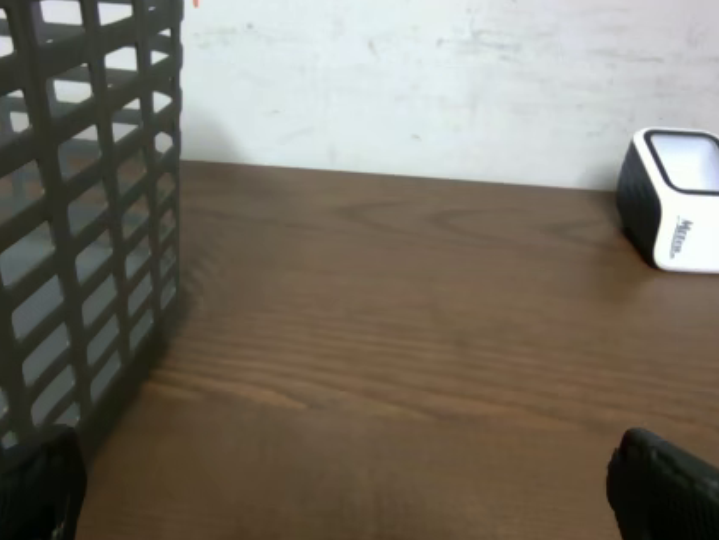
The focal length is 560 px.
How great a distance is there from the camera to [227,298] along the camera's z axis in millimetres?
406

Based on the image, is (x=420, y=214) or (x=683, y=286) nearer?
(x=683, y=286)

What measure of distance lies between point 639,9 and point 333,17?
0.278 metres

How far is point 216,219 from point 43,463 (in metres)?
0.431

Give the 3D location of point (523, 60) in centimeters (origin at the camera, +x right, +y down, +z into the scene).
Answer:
(15.6, -20.0, 53.0)

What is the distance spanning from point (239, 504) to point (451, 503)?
0.104 metres

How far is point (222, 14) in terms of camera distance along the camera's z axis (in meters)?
0.514

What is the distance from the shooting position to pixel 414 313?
402mm

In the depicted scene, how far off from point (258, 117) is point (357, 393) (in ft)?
1.125

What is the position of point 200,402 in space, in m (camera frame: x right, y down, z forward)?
(-0.093, 0.077, 0.321)

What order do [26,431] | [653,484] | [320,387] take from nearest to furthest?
[653,484], [26,431], [320,387]

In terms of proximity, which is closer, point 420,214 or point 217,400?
point 217,400

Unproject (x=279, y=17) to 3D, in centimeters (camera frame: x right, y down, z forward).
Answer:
(-7.5, -23.6, 51.3)

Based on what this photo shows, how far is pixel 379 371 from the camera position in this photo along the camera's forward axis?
1.153ft

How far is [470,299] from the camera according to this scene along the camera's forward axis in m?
0.420

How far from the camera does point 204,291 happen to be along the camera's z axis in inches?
16.14

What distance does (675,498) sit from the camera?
0.081 meters

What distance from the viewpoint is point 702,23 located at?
50.9 centimetres

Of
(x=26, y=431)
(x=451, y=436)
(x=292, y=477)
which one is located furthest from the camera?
(x=451, y=436)

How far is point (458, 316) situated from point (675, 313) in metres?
0.168

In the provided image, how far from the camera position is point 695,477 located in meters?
0.077

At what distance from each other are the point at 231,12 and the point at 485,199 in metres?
0.306

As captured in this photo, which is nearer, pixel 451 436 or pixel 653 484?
pixel 653 484
